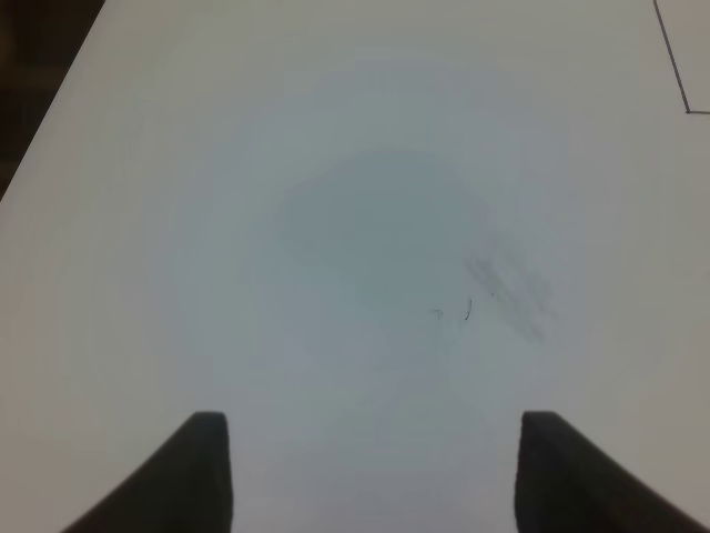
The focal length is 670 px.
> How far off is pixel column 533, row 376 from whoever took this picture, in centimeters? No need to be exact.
About 38 centimeters.
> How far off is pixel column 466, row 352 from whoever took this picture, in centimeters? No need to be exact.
About 39 centimeters.
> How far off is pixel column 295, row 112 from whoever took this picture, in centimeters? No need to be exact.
About 50 centimeters.
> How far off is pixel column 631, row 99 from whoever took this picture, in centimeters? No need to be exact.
About 51 centimeters.
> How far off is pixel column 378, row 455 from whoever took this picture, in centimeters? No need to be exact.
About 36 centimeters.
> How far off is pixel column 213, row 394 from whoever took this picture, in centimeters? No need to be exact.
About 38 centimeters.
